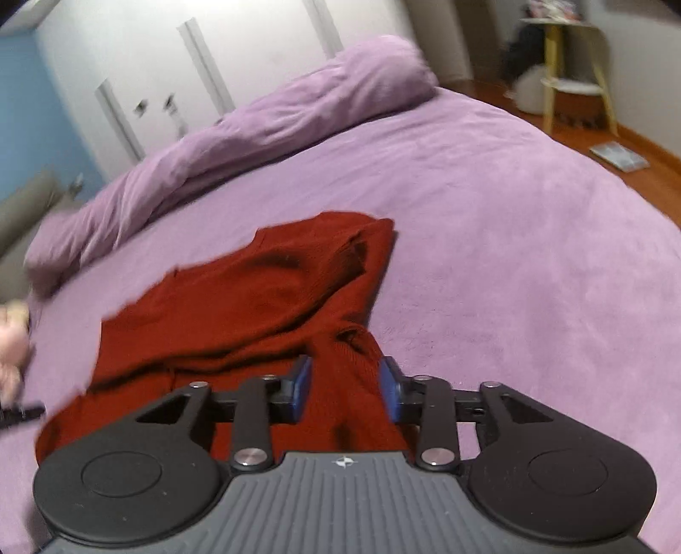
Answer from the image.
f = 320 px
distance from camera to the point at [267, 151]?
roughly 72.8 cm
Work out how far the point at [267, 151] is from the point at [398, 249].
roughly 57.8 cm
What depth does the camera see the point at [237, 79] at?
roughly 163.8 cm
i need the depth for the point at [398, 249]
roughly 31.2 cm
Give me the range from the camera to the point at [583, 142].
roughly 122.9 cm
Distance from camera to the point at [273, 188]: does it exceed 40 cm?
yep
